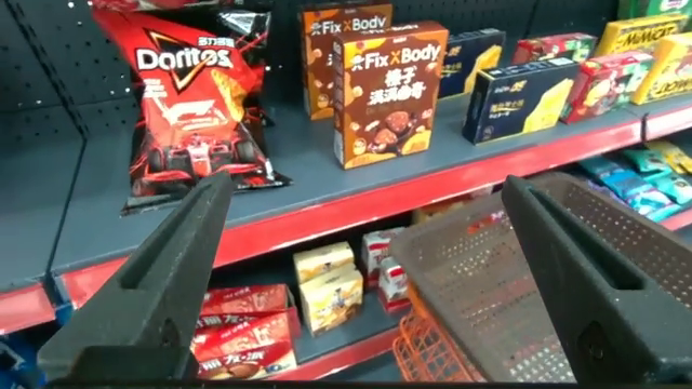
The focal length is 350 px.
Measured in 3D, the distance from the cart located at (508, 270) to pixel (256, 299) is 44.8 cm.
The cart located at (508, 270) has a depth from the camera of 55.0 cm.
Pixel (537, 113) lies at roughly 53.6 cm from the camera.
